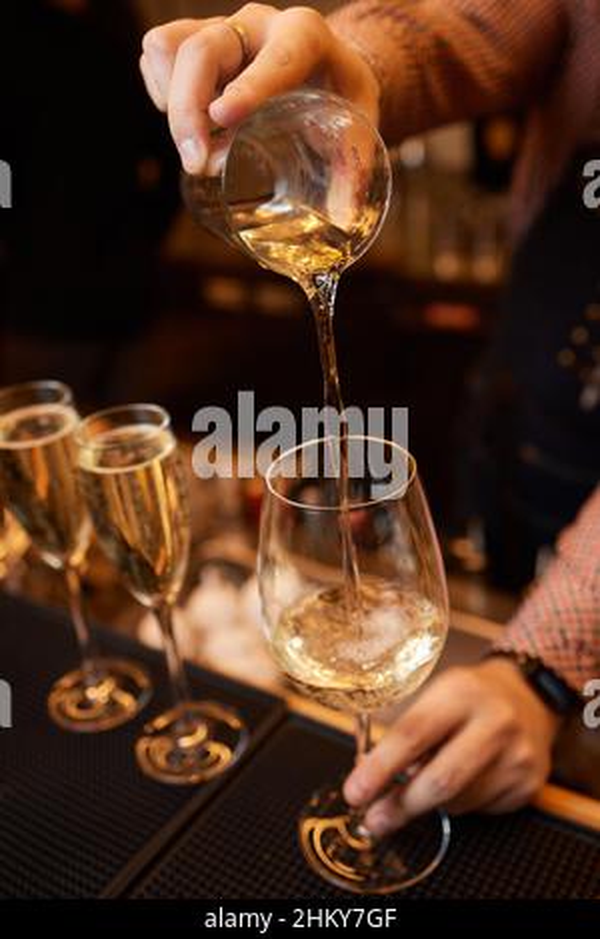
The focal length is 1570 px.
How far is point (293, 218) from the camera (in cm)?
88.8
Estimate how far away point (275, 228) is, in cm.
87.9
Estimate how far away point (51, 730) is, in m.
1.03
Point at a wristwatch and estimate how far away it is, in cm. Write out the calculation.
Pixel: (543, 682)
Edges: (493, 650), (577, 708)
Size in pixels = sqrt((577 - 493)**2 + (708 - 650)**2) = 102 px
Physical size ~ 6.5 cm
Distance = focal length * physical size / size in pixels = 1570 * 6.5 / 102 = 100.0 cm
